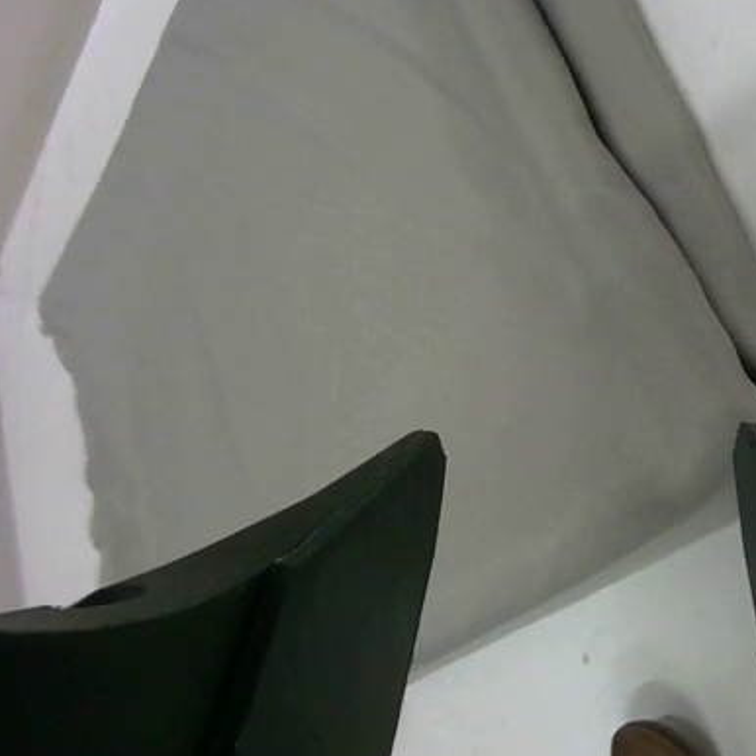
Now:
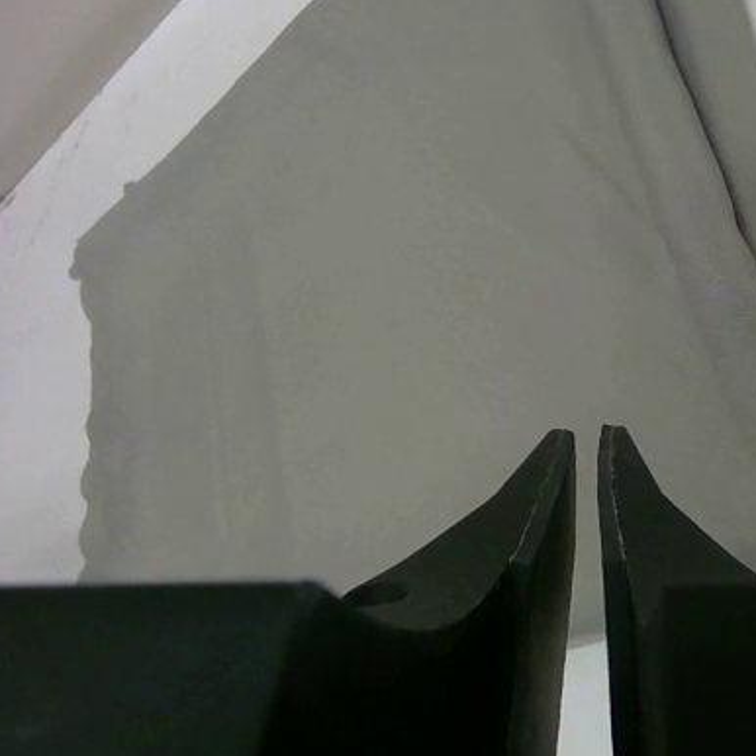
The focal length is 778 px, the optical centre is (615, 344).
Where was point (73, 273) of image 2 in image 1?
[44, 330]
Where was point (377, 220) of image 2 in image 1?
[283, 212]
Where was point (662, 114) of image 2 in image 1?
[503, 23]
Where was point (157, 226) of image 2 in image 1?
[103, 266]
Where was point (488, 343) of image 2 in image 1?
[400, 316]
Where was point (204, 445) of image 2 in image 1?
[185, 475]
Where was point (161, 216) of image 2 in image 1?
[104, 255]
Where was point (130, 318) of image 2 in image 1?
[100, 363]
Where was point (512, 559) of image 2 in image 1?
on the gripper
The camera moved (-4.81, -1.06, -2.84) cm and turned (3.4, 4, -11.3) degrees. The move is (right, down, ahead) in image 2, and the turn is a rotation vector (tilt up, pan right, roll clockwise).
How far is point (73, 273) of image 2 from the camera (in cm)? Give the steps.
Same point in image 1: (44, 330)
Lens distortion: too large to triangulate
Depth ≈ 52.3 cm
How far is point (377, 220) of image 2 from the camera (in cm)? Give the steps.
Same point in image 1: (283, 212)
Lens distortion: small
With the camera's turn undone = (283, 212) rotated by (-3.4, -4, 11.3) degrees = (250, 186)
Shift in x = 250 − 377 = -127 px
Pixels from centre = 250 − 615 = -365 px
Depth = (focal length × move right − pixels from centre × move ahead) ÷ shift = (778 × (-4.81) − (-365) × (-2.84)) ÷ (-127) = (-3742.18 − 1036.6) ÷ (-127) = -4778.78 ÷ (-127) = 37.6 cm
